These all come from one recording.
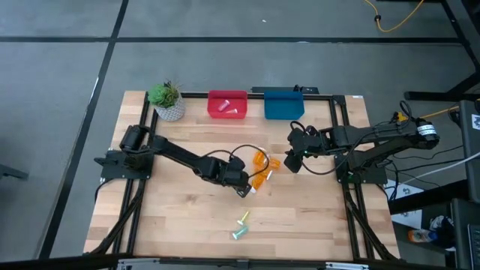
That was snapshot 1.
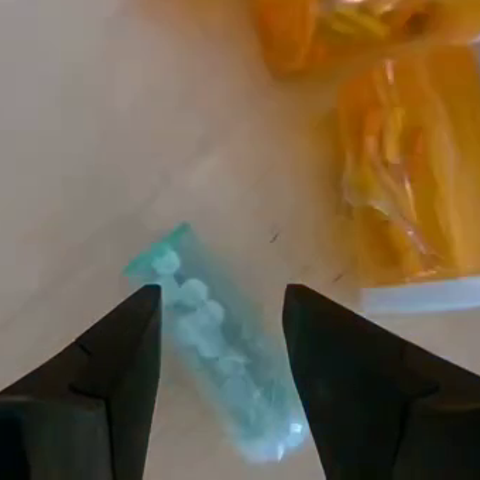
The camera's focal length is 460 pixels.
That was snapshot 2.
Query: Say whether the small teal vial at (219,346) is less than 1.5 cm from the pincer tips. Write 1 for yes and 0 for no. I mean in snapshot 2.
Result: 0
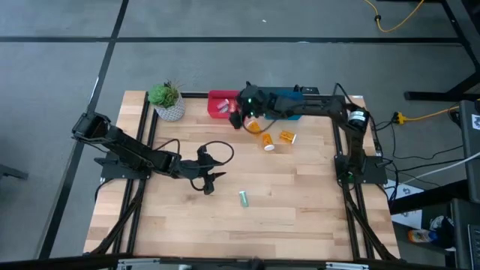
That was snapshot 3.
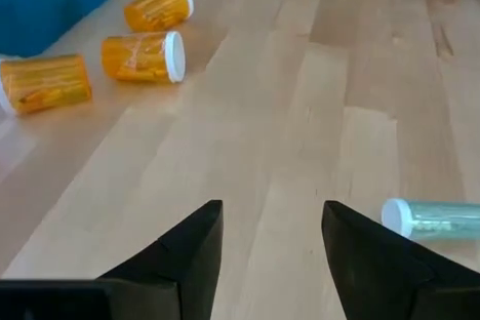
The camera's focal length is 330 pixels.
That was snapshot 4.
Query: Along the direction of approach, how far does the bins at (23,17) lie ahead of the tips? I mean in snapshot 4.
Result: The bins at (23,17) is 25.0 cm ahead.
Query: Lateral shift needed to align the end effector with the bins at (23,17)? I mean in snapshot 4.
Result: 22.2 cm left.
